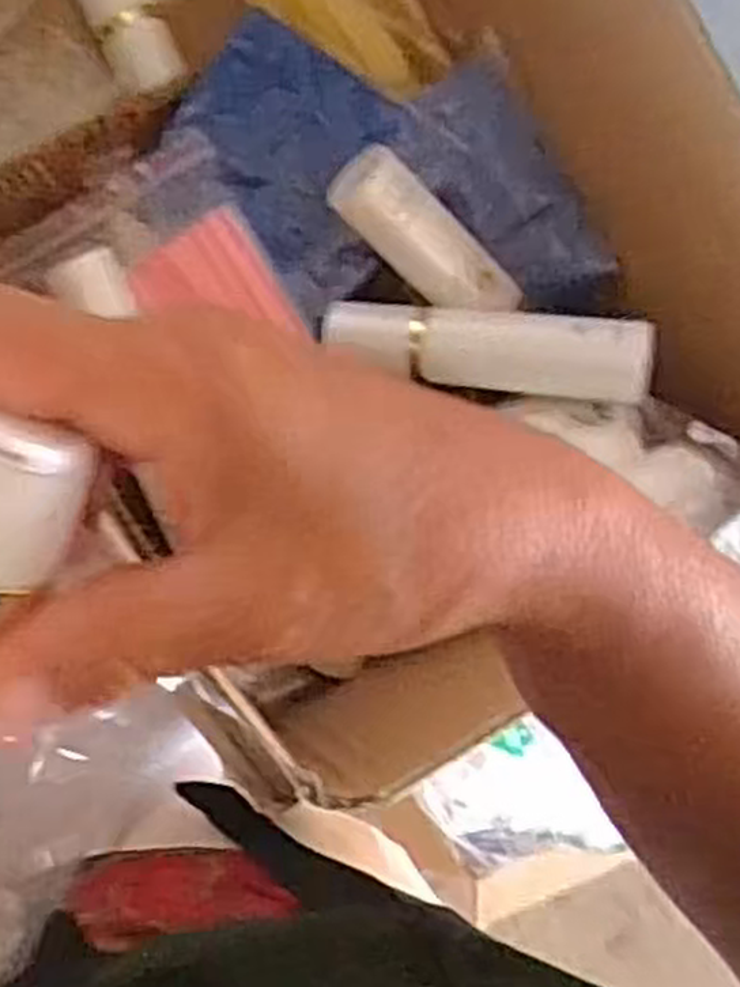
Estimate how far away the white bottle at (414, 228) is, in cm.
57.4
